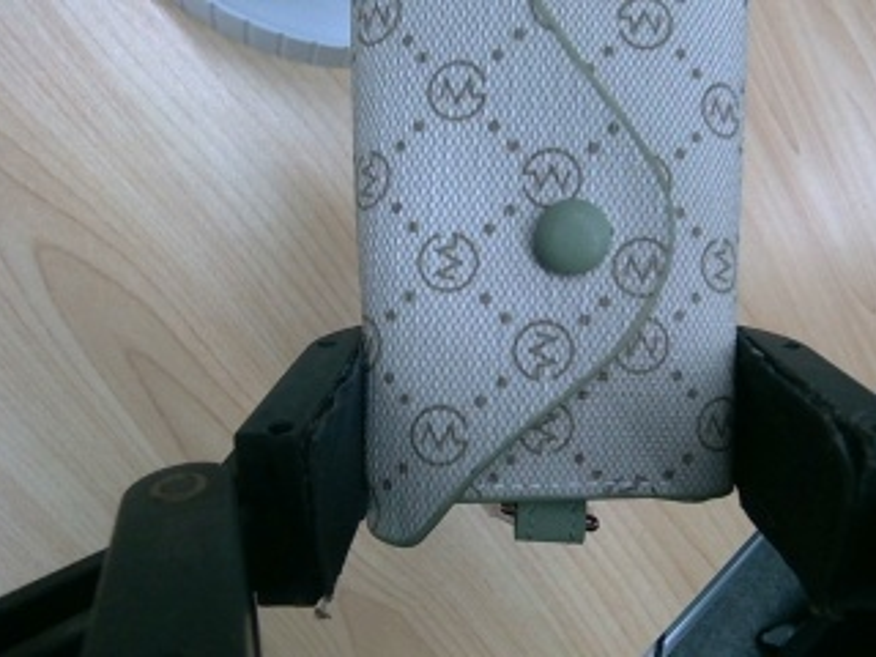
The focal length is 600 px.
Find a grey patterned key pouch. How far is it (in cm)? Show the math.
Location: (551, 108)
Edge pixels: (362, 272), (735, 272)
Apparent size = 735 − 362 = 373 px
Real size ≈ 5.2 cm
Distance from the camera = focal length × real size ÷ apparent size = 600 × 5.2 ÷ 373 = 8.4 cm
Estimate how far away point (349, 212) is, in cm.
20.7
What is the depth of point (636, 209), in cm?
8.0
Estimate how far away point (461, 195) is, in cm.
7.9
